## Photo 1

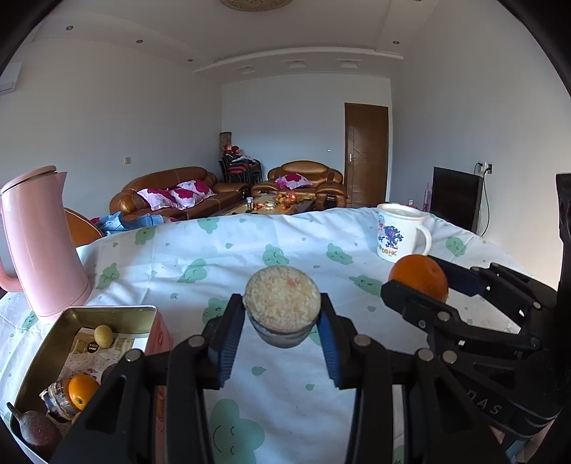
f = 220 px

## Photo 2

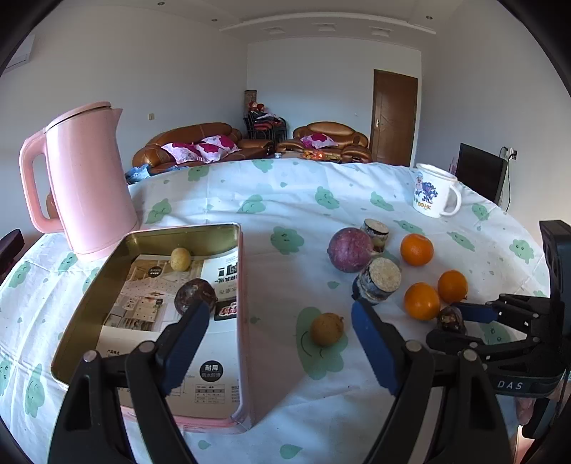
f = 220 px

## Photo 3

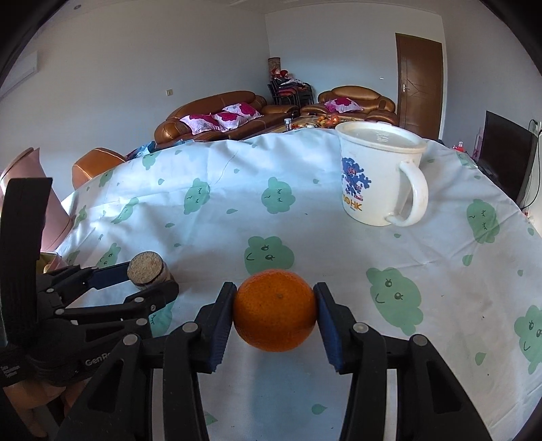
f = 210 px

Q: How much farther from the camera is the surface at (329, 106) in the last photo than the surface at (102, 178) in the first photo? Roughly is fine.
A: 87 centimeters
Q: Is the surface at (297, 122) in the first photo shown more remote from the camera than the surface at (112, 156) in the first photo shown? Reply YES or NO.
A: YES
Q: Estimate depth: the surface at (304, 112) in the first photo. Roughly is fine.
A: 372 centimeters
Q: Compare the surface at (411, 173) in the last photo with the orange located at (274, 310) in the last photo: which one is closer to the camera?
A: the orange located at (274, 310) in the last photo
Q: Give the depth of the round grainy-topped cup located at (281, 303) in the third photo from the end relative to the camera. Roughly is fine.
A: 10 centimeters
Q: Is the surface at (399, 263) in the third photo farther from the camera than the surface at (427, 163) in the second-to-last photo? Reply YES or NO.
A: NO
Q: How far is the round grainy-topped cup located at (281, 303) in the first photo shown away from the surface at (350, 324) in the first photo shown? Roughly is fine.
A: 3 centimeters
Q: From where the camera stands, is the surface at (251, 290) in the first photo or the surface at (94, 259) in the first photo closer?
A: the surface at (251, 290) in the first photo
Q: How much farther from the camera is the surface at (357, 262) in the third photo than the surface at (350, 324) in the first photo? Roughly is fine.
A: 9 centimeters
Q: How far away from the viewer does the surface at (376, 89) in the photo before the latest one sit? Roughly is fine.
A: 305 centimeters
